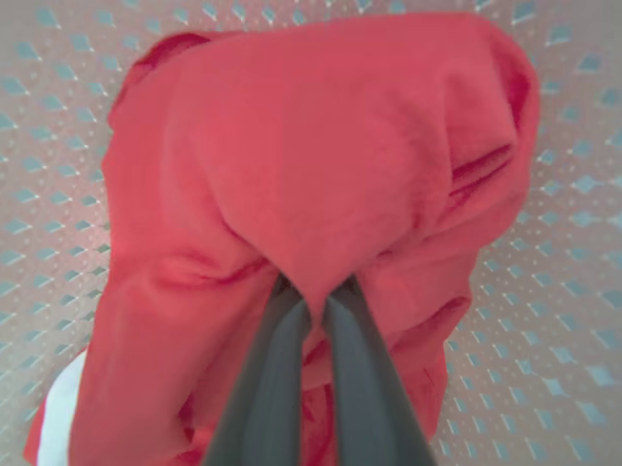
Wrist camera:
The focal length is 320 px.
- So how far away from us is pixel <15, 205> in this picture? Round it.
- 13 cm
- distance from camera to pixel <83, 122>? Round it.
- 15 cm
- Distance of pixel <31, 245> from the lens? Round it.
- 15 cm
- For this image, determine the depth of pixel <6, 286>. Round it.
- 14 cm
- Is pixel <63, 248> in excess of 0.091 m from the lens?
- yes
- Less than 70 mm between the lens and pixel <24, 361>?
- no
